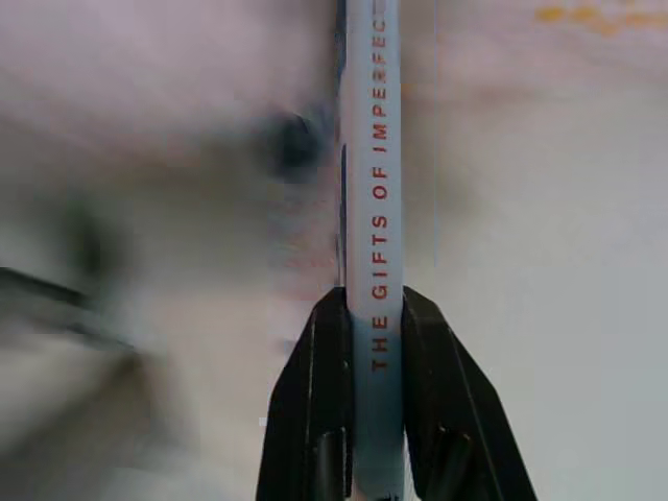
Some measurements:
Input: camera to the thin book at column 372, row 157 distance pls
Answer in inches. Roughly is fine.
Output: approximately 4 inches
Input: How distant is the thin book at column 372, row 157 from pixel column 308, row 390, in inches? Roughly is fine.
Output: approximately 2 inches
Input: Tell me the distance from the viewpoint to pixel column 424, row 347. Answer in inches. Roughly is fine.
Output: approximately 3 inches
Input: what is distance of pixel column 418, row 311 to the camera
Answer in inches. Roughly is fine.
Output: approximately 3 inches
